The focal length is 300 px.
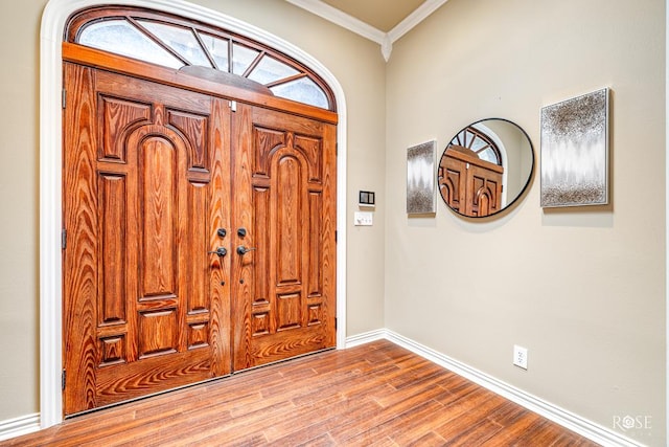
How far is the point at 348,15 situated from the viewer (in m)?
2.67

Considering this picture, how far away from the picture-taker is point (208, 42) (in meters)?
2.17

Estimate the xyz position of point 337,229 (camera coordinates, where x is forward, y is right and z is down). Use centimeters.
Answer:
(270, 2, 6)

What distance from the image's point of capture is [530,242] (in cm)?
187

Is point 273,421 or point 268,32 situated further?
point 268,32

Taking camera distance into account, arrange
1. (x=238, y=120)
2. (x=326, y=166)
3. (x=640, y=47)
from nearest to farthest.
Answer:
(x=640, y=47) < (x=238, y=120) < (x=326, y=166)

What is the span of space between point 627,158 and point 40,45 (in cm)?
314

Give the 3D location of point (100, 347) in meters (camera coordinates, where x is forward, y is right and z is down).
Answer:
(1.81, -1.42, 0.75)

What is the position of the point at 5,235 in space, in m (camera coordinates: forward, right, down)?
(1.57, -1.73, 0.06)

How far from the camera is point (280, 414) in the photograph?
1776 millimetres

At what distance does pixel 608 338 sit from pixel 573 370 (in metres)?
0.28

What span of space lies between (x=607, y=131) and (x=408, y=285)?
5.77 ft

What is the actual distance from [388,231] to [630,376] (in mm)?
1879

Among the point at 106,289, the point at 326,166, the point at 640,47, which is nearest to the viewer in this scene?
the point at 640,47

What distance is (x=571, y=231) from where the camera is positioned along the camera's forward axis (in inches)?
66.4

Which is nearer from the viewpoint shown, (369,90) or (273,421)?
(273,421)

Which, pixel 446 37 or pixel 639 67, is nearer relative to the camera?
pixel 639 67

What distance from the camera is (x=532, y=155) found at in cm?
184

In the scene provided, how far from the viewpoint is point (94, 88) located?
5.83 feet

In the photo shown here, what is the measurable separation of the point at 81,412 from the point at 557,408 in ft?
9.11

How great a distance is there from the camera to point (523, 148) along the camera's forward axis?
1.89 meters

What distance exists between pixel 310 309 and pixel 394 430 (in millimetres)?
1158

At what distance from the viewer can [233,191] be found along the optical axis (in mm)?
2205
